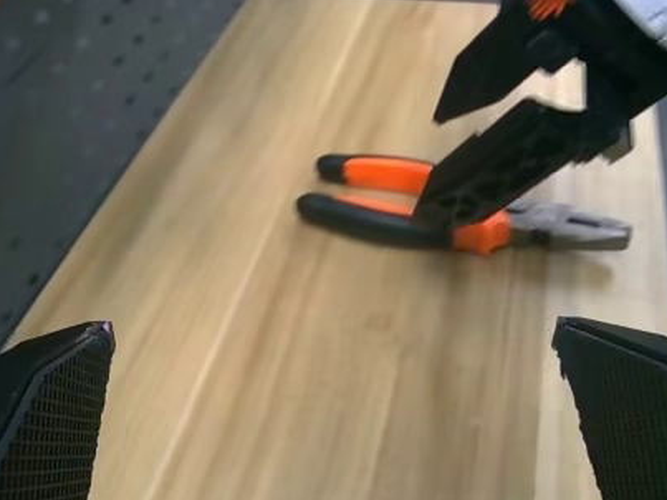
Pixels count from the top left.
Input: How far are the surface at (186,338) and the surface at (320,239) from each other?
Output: around 3.4 in
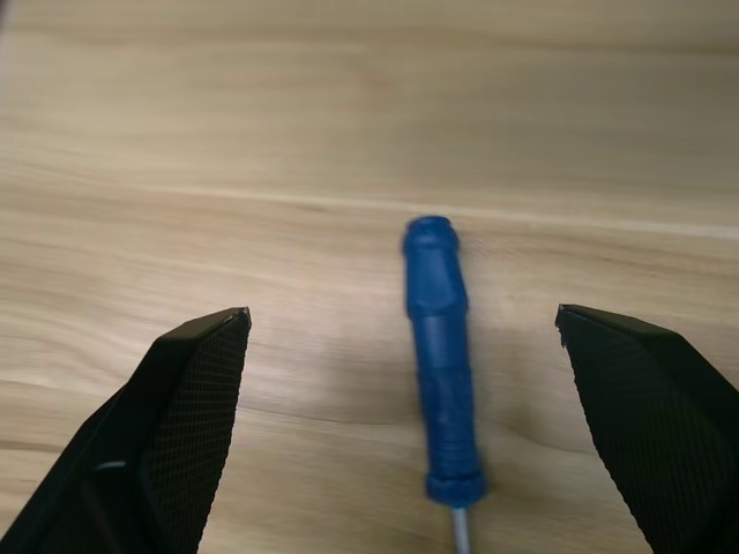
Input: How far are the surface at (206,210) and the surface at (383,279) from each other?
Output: around 3.1 in
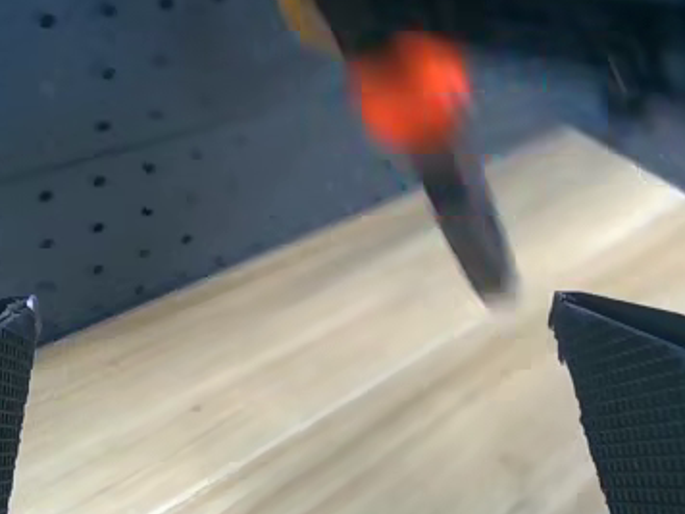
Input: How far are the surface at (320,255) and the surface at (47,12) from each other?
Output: around 8.8 in
